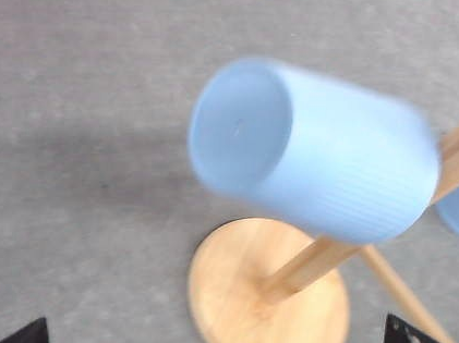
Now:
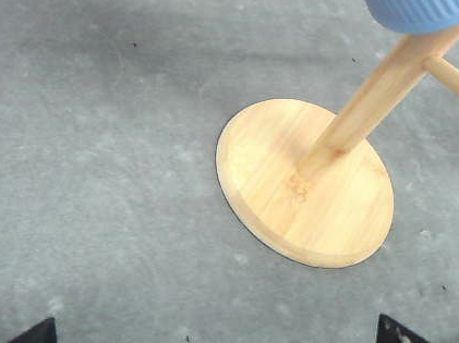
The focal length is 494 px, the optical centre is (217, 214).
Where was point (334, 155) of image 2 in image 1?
[292, 291]
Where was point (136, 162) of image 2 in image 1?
[118, 313]
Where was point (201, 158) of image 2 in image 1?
[174, 295]
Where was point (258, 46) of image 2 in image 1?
hidden
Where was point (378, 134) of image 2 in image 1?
hidden
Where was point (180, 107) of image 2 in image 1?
[152, 245]
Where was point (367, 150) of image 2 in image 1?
hidden
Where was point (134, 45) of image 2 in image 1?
[104, 186]
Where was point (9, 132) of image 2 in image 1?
[1, 308]
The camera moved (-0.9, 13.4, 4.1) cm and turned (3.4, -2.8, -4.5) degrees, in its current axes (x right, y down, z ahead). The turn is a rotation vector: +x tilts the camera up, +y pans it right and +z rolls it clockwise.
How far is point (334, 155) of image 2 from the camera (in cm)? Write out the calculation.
In image 1: (292, 291)
Lens distortion: small
With the camera's turn undone = (292, 291) rotated by (-3.4, 2.8, 4.5) degrees = (310, 329)
Shift in y = 329 - 155 = 174 px
Pixels from centre = 329 - 214 = 115 px
Depth = (focal length * move down - pixels from centre * move ahead) / shift = (494 * 13.4 - 115 * 4.1) / 174 = (6619.6 - 471.5) / 174 = 6148.1 / 174 = 35.3 cm
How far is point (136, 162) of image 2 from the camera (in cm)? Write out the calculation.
In image 1: (118, 313)
Lens distortion: small
With the camera's turn undone = (118, 313) rotated by (-3.4, 2.8, 4.5) degrees = (133, 336)
Shift in y = 336 - 162 = 174 px
Pixels from centre = 336 - 214 = 122 px
Depth = (focal length * move down - pixels from centre * move ahead) / shift = (494 * 13.4 - 122 * 4.1) / 174 = (6619.6 - 500.2) / 174 = 6119.4 / 174 = 35.2 cm
